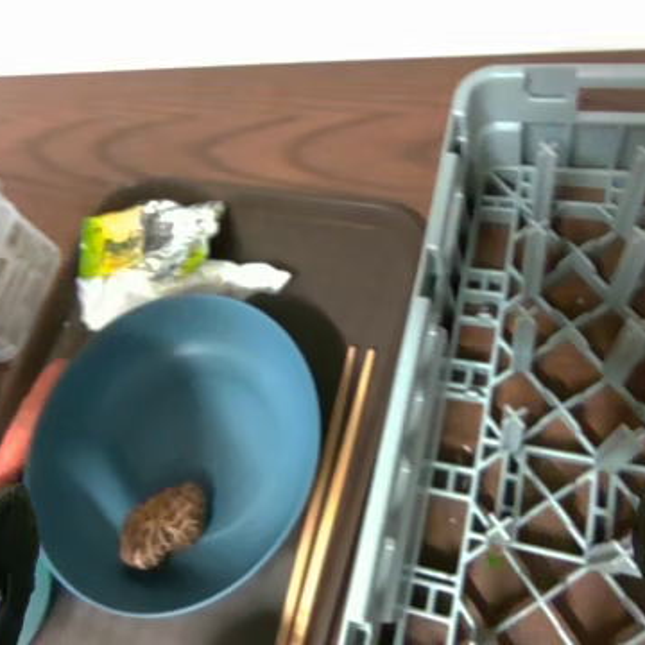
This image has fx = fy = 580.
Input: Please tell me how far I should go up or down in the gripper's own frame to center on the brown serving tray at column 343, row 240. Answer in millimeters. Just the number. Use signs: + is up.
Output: -60
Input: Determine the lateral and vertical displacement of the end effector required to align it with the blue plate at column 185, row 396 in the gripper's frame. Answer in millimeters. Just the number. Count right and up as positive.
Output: -115, -156
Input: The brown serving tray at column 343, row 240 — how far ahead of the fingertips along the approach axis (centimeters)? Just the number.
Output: 36.2
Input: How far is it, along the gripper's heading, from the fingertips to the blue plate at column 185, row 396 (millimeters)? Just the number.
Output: 289
